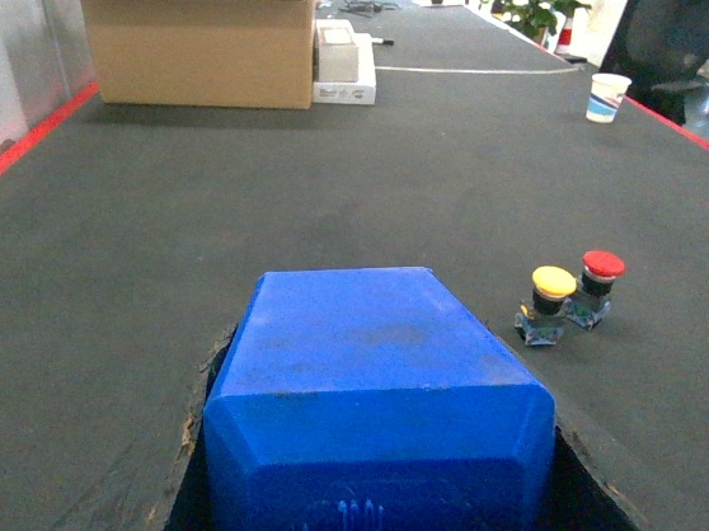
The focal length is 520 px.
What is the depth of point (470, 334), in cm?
8.3
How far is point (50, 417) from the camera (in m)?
0.450
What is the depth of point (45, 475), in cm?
40.5
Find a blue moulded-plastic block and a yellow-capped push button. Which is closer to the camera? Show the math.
Blue moulded-plastic block: pixel (366, 409), depth ≈ 6.5 cm
Yellow-capped push button: pixel (554, 283), depth ≈ 49.1 cm
Comparison: 6.5 < 49.1
Closer to the camera: blue moulded-plastic block
